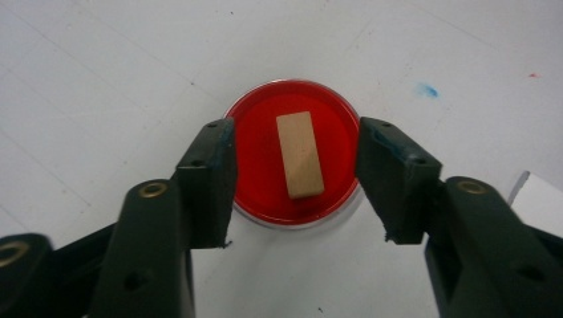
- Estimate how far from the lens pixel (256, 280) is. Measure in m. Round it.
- about 0.15m
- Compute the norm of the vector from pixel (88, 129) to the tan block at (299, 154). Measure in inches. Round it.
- about 5in
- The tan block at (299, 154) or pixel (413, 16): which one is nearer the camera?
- the tan block at (299, 154)
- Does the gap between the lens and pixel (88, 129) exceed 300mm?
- nope
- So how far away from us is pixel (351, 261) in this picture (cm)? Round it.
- about 15cm
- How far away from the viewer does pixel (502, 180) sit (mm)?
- about 151mm
